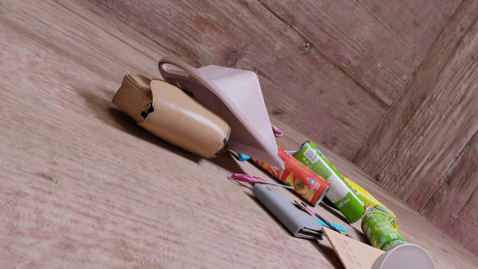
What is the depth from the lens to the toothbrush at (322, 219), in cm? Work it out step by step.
Opposite edges: (295, 200), (353, 238)
True size across the view ≈ 13.4 cm
Size in pixels = √((353 - 295)² + (238 - 200)²) = 69 px
Focal length ≈ 440 px
Distance from the camera = focal length · true size / size in pixels = 440 · 13.4 / 69 = 85.4 cm
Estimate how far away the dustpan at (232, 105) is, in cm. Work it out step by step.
Opposite edges: (174, 58), (278, 167)
True size across the view ≈ 30.2 cm
Size in pixels = √((278 - 174)² + (167 - 58)²) = 151 px
Distance from the camera = focal length · true size / size in pixels = 440 · 30.2 / 151 = 88.0 cm
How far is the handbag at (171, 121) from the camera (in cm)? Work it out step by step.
Opposite edges: (120, 87), (227, 145)
True size across the view ≈ 21.7 cm
Size in pixels = √((227 - 120)² + (145 - 87)²) = 122 px
Distance from the camera = focal length · true size / size in pixels = 440 · 21.7 / 122 = 78.3 cm
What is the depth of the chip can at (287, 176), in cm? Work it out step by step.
Opposite edges: (250, 157), (316, 205)
True size across the view ≈ 19.9 cm
Size in pixels = √((316 - 250)² + (205 - 157)²) = 82 px
Distance from the camera = focal length · true size / size in pixels = 440 · 19.9 / 82 = 106.8 cm
